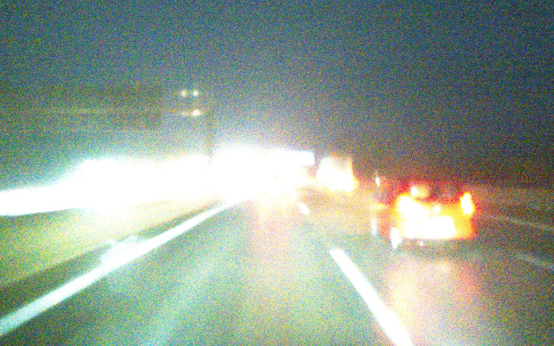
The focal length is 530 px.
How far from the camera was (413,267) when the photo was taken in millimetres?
9110

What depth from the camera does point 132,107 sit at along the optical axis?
39.6m

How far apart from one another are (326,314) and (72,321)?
2.76 metres

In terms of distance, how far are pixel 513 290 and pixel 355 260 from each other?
263 centimetres

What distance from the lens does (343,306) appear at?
6355mm

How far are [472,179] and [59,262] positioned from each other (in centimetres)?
741

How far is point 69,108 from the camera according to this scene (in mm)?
39430

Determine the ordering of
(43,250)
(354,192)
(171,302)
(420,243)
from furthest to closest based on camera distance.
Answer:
(354,192), (420,243), (43,250), (171,302)

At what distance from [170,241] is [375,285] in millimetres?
6809

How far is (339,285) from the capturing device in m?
7.52

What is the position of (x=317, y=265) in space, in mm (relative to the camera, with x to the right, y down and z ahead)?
(707, 1523, 9193)

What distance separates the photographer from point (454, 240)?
9.35m

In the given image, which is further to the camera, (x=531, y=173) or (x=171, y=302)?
(x=531, y=173)

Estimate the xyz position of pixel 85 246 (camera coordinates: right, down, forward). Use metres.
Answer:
(-3.70, 1.34, 10.33)

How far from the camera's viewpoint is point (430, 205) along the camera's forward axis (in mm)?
9539

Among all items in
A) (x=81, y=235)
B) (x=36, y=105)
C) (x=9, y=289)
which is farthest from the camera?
(x=36, y=105)

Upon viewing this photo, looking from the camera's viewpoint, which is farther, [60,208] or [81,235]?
[81,235]

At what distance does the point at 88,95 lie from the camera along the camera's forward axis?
40.7m

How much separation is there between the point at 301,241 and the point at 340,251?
1.81 meters

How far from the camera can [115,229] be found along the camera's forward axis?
12420 millimetres

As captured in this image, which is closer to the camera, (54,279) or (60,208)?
(54,279)

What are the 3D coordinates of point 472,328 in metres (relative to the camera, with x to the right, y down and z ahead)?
(2.06, 1.57, 5.59)

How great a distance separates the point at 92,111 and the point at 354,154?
108 ft
